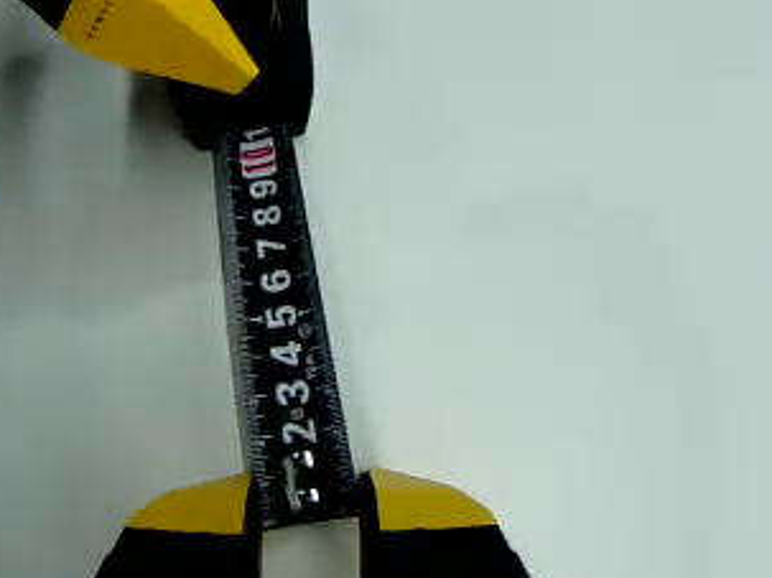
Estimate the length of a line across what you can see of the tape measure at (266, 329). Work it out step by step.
Real size ≈ 2.4 cm
Edge pixels: (230, 336), (325, 318)
Apparent size = √((325 − 230)² + (336 − 318)²) = 97 px
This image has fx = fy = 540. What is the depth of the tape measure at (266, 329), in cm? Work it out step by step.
Depth = focal length × real size ÷ apparent size = 540 × 2.4 ÷ 97 = 13.4 cm
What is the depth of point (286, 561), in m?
0.115
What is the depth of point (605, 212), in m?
0.155
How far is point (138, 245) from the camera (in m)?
0.158
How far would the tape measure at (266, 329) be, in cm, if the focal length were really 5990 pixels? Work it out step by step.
Depth = focal length × real size ÷ apparent size = 5990 × 2.4 ÷ 97 = 148.2 cm
